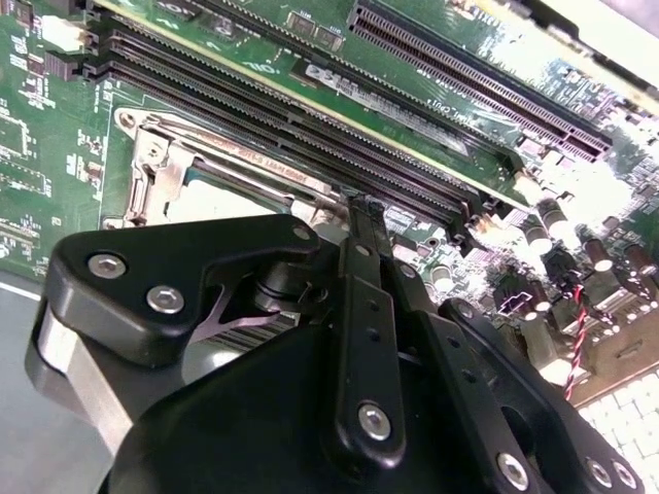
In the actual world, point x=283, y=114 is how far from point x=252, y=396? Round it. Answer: 4 in
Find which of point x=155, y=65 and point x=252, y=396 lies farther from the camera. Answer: Point x=155, y=65
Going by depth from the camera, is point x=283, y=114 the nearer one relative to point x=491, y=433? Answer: No
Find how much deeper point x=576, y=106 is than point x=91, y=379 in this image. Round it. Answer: 2 in
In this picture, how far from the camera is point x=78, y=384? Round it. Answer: 3 in
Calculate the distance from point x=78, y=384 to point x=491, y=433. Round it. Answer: 3 in
